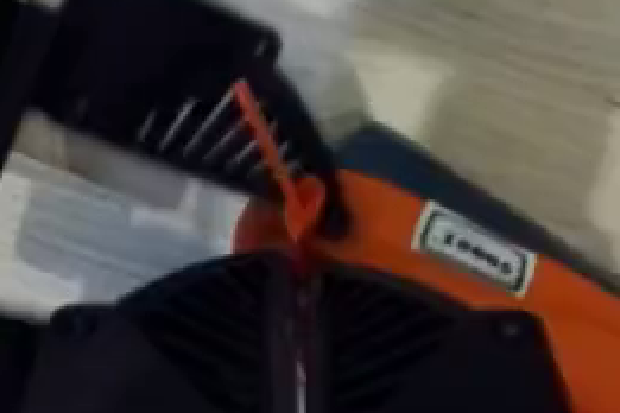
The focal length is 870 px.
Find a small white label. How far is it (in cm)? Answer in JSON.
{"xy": [473, 250], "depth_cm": 23.0}
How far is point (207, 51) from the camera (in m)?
0.189
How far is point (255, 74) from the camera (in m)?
0.197
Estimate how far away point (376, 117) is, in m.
0.305
